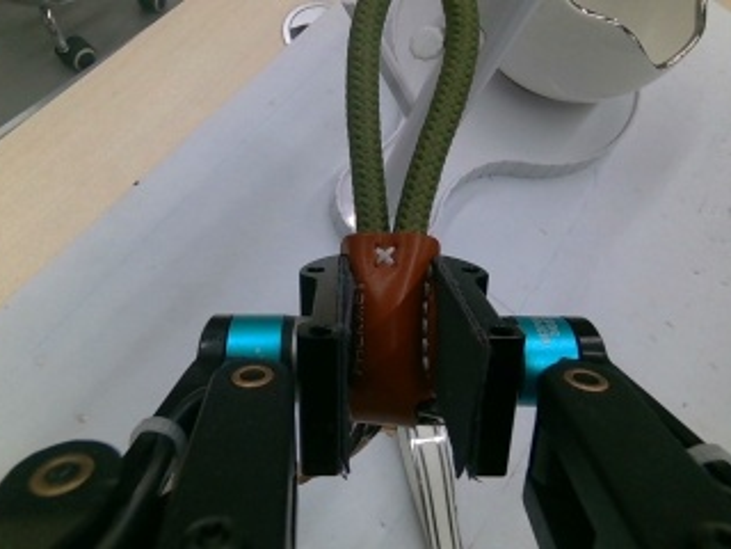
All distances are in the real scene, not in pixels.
How much distance lies between the spot at column 649, row 245 and the spot at column 339, row 506, point to point?
~23.6cm
Estimate the distance from the camera to the spot at column 649, row 245.
~30.8cm
Does the spot at column 647, row 282 lie farther from the camera than the spot at column 515, row 522?
yes
